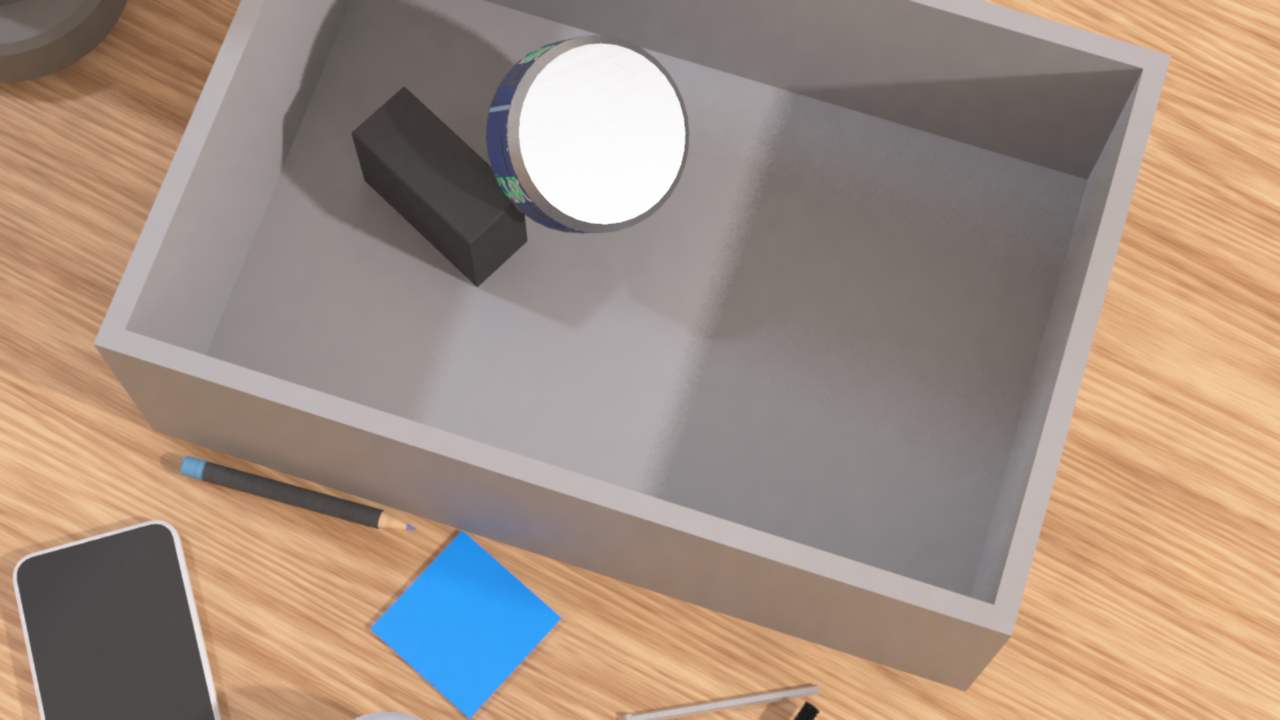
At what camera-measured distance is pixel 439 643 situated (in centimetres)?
96.0

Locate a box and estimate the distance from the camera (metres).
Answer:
(439, 186), 0.970 metres

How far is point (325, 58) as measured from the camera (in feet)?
3.43

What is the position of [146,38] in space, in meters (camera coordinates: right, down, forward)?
(-0.237, -0.154, 1.056)

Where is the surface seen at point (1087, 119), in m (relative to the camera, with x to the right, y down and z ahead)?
(0.199, -0.107, 0.979)

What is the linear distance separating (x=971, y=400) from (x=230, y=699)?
35.5cm

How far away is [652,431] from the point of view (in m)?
0.99

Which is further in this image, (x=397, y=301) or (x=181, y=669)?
(x=397, y=301)

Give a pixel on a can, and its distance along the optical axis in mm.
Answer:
(588, 135), 943 mm

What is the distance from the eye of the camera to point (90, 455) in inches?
38.95

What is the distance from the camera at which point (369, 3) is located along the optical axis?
3.477 ft

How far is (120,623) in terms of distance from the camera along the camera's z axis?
0.96 meters

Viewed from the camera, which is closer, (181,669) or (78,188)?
(181,669)

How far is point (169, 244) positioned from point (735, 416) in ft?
0.86

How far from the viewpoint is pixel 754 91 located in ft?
3.43

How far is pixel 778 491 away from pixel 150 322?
0.933 feet

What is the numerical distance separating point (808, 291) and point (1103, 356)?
138 mm

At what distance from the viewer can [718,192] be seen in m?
1.03
